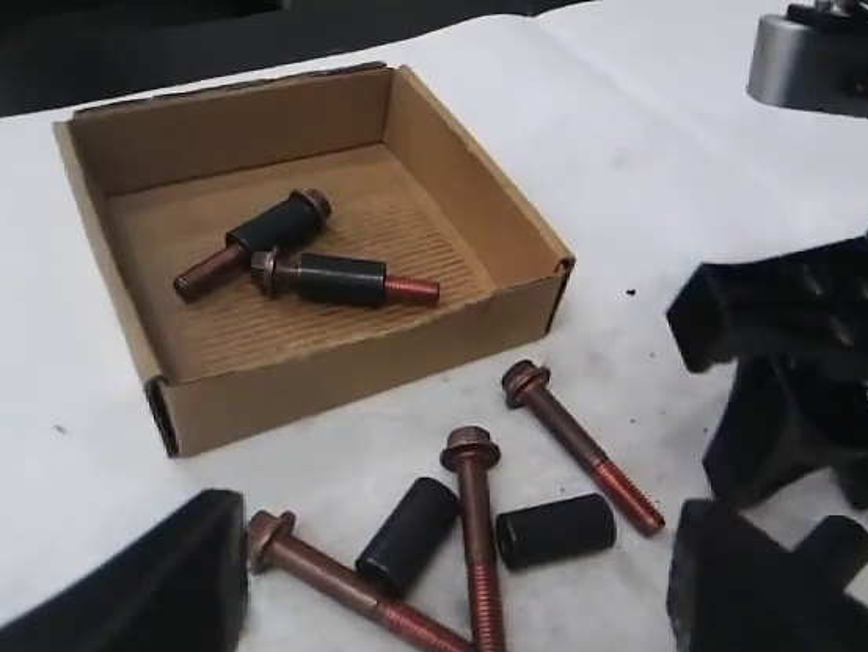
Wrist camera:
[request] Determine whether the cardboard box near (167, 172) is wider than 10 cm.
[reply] Yes.
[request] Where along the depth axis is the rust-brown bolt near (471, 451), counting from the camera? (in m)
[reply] Around 0.254 m.
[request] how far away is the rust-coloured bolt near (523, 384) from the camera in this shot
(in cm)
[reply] Around 27.4 cm.
